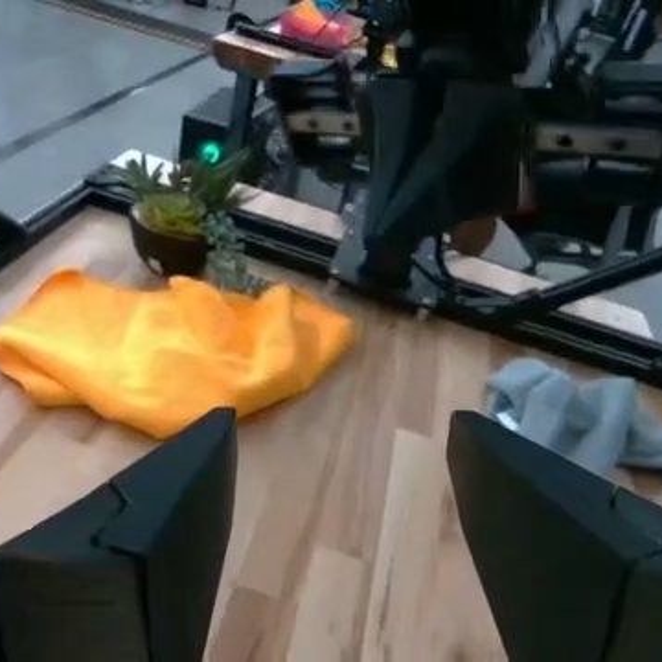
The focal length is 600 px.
1. Fingertips to the cloth seen at (171, 352), what's the distance?
A. 16 in
B. 3 in
C. 9 in
D. 5 in
A
